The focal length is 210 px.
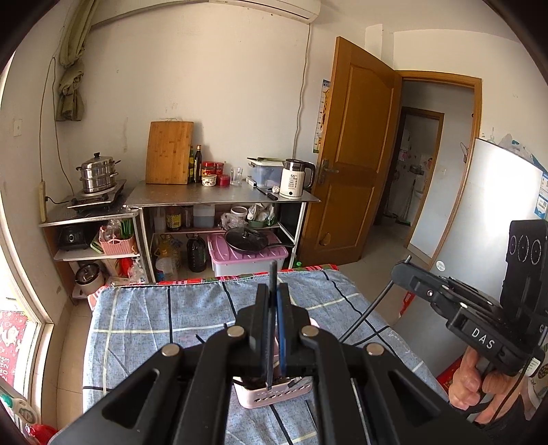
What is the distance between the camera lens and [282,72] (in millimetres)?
1263

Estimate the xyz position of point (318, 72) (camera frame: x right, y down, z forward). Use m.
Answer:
(0.392, -1.361, 1.343)

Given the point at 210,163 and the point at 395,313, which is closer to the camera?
the point at 210,163

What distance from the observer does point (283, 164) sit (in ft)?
4.202

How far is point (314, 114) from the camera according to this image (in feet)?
5.054

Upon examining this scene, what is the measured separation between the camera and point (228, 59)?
1092mm

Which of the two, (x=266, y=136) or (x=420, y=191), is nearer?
(x=266, y=136)

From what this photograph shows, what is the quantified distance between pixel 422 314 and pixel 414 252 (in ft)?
6.618

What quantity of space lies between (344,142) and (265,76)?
30.73 inches

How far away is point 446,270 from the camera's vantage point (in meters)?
0.786

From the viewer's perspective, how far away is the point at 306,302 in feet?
1.864

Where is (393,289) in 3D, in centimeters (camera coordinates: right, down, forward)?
(121.2, 53.4, 180.0)

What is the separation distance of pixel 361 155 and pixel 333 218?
1.879 feet

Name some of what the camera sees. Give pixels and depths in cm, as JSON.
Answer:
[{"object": "chopstick", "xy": [273, 274], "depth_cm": 13.6}, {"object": "pink basket", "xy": [274, 397], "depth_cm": 29.7}, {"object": "desk", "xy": [136, 325], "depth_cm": 39.5}]

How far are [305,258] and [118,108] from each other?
1.897m

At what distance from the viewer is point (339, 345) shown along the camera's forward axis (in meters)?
0.071

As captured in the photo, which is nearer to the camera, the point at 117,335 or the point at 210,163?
the point at 117,335

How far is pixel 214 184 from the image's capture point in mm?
1389
